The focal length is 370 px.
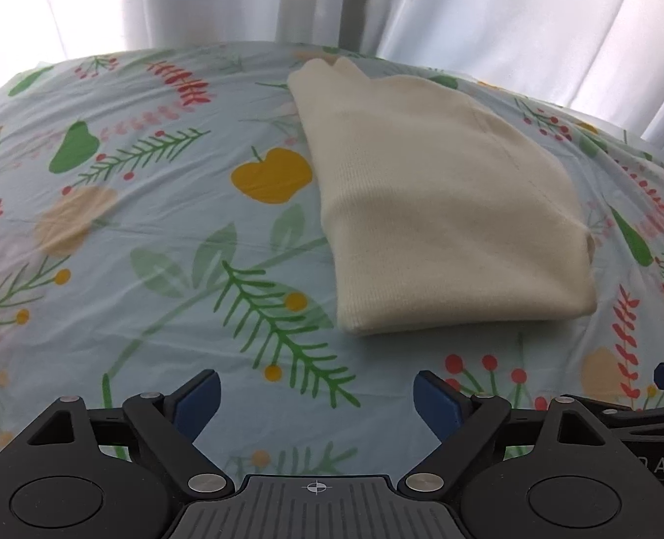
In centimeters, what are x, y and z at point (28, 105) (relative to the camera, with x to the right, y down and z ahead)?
(-41.4, -23.6, 34.1)

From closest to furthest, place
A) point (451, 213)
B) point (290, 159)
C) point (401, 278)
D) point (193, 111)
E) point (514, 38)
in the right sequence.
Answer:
point (401, 278), point (451, 213), point (290, 159), point (193, 111), point (514, 38)

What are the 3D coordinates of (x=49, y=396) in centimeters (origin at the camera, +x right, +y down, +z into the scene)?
(-17.4, 7.7, 16.9)

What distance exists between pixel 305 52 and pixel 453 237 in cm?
34.9

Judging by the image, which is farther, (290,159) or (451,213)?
(290,159)

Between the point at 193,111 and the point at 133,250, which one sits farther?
the point at 193,111

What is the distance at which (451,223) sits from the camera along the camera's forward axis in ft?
0.733

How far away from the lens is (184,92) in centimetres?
35.4

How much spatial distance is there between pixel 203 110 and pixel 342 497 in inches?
14.67

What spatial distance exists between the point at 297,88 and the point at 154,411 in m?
0.341

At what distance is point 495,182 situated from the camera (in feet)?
0.811

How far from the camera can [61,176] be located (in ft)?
0.896

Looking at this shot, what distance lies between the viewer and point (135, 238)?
24.1 cm

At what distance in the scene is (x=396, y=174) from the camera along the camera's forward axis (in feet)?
0.759

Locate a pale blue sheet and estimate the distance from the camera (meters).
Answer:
(116, 256), 0.231 meters

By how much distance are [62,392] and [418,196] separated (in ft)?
0.835

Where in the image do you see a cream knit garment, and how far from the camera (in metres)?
[441,203], 0.226 metres

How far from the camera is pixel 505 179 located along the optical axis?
0.252m

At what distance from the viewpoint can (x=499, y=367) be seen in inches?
8.58
